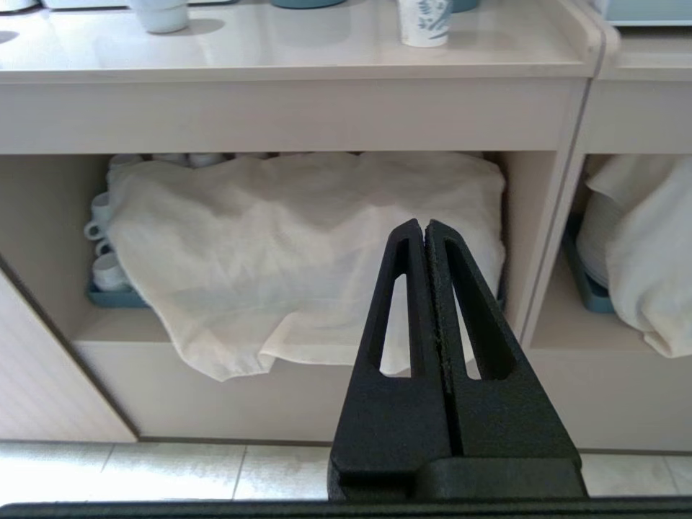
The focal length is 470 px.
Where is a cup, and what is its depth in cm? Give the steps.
Location: (109, 276)
Edges: (99, 256), (116, 291)
Size in the image = sqrt((116 - 99)**2 + (291 - 256)**2) = 39 px
Physical size ~ 7.2 cm
Distance = focal length * physical size / size in the image = 470 * 7.2 / 39 = 86.8 cm
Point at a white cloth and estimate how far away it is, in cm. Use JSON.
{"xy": [247, 236], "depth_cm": 80.3}
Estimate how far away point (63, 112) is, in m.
0.54
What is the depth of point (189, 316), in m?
0.84
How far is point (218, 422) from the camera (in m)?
1.03
